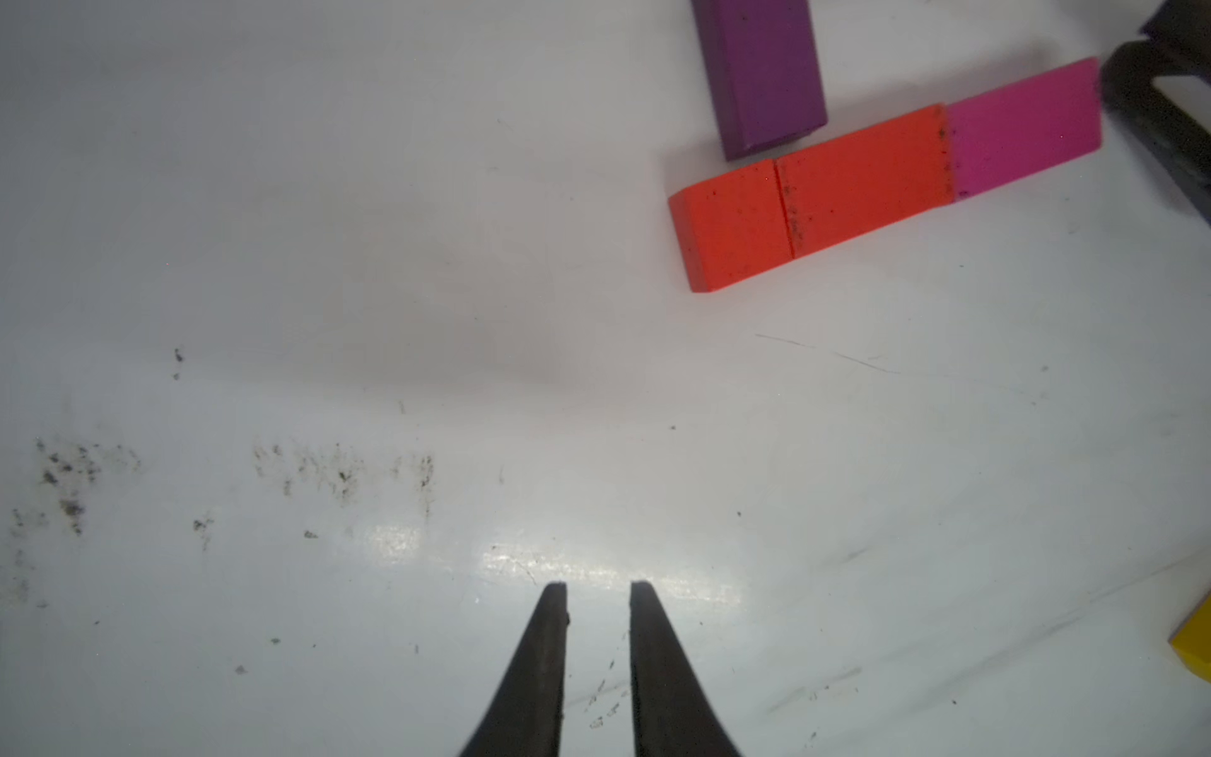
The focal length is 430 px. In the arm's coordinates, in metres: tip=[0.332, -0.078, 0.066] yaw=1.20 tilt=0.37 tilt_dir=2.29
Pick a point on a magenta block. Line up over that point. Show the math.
Magenta block: pixel (1023, 127)
Going straight down, the gripper lands at: (573, 501)
Offset right in the image ≈ 0.144 m
Offset up in the image ≈ 0.115 m
Image right, in the arm's axes = (cos(yaw), sin(yaw)) = (cos(1.20), sin(1.20)) = (0.362, 0.932)
Image up, in the arm's axes = (-sin(yaw), cos(yaw)) = (-0.932, 0.362)
Move = offset right * image right + offset up * image up = 0.144 * (0.362, 0.932) + 0.115 * (-0.932, 0.362) = (-0.055, 0.176) m
Goal = tip + move = (0.332, -0.078) + (-0.055, 0.176) = (0.277, 0.098) m
Distance to move = sqrt((-0.055)^2 + 0.176^2) = 0.184 m
Lined up before the move (within 0.02 m)? 0.184 >= 0.02, so no
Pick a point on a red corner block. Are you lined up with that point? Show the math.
Red corner block: pixel (729, 219)
Going straight down, the gripper lands at: (573, 501)
Offset right in the image ≈ 0.046 m
Offset up in the image ≈ 0.086 m
Image right, in the arm's axes = (cos(yaw), sin(yaw)) = (cos(1.20), sin(1.20)) = (0.362, 0.932)
Image up, in the arm's axes = (-sin(yaw), cos(yaw)) = (-0.932, 0.362)
Move = offset right * image right + offset up * image up = 0.046 * (0.362, 0.932) + 0.086 * (-0.932, 0.362) = (-0.064, 0.074) m
Goal = tip + move = (0.332, -0.078) + (-0.064, 0.074) = (0.268, -0.004) m
Distance to move = sqrt((-0.064)^2 + 0.074^2) = 0.098 m
Lined up (within 0.02 m)? 0.098 >= 0.02, so no
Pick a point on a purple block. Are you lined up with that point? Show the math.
Purple block: pixel (759, 43)
Going straight down, the gripper lands at: (573, 501)
Offset right in the image ≈ 0.052 m
Offset up in the image ≈ 0.131 m
Image right, in the arm's axes = (cos(yaw), sin(yaw)) = (cos(1.20), sin(1.20)) = (0.362, 0.932)
Image up, in the arm's axes = (-sin(yaw), cos(yaw)) = (-0.932, 0.362)
Move = offset right * image right + offset up * image up = 0.052 * (0.362, 0.932) + 0.131 * (-0.932, 0.362) = (-0.103, 0.096) m
Goal = tip + move = (0.332, -0.078) + (-0.103, 0.096) = (0.229, 0.018) m
Distance to move = sqrt((-0.103)^2 + 0.096^2) = 0.141 m
Lined up (within 0.02 m)? 0.141 >= 0.02, so no
